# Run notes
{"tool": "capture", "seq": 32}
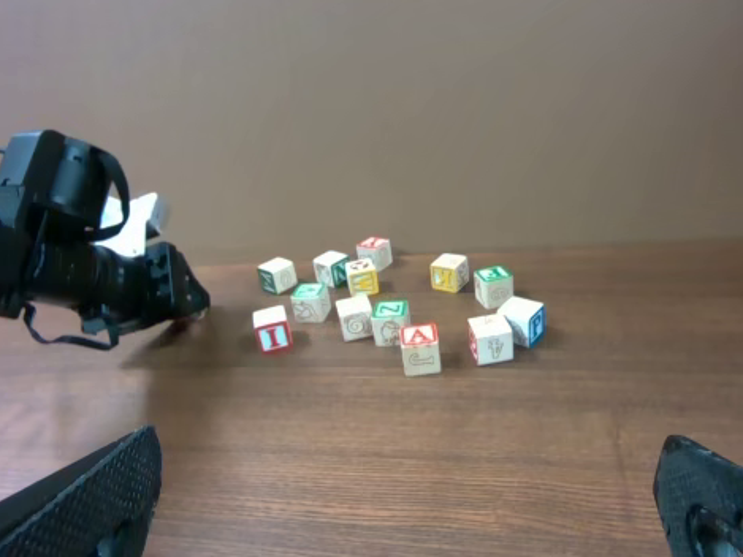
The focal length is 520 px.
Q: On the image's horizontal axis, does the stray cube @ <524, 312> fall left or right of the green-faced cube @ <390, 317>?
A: Right
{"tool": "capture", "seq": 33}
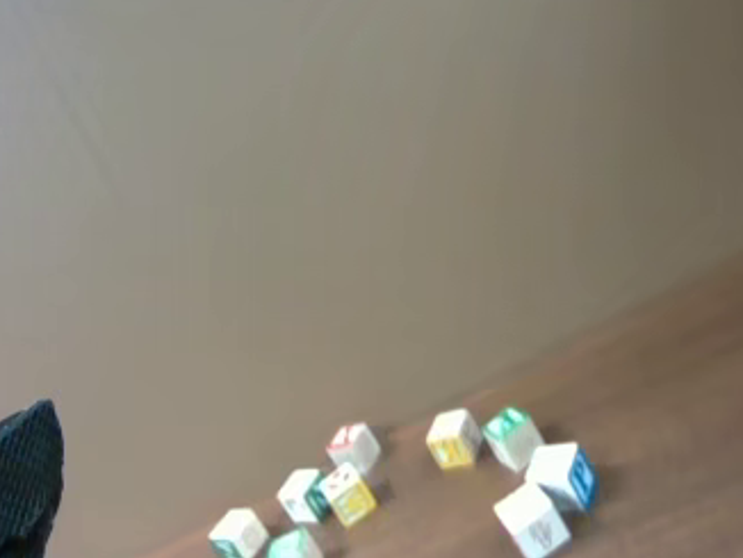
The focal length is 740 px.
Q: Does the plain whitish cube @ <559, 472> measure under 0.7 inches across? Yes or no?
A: No
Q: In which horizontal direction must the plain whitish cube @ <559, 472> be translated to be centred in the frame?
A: Left
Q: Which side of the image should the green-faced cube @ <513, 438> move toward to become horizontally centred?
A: Left
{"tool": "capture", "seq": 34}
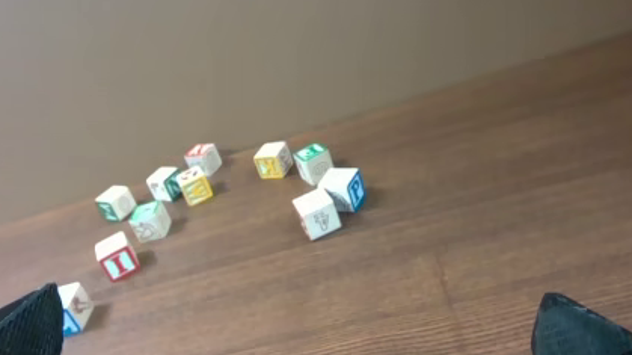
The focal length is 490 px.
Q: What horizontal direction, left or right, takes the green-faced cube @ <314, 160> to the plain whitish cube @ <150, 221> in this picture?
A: Left
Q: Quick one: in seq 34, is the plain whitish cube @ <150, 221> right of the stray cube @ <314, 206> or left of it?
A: Left
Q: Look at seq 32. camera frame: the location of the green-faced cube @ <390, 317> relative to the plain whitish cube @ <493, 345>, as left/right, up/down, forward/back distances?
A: Left by 3 inches / up by 1 inch / forward by 2 inches
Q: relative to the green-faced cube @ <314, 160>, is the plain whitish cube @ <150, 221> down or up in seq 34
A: Down
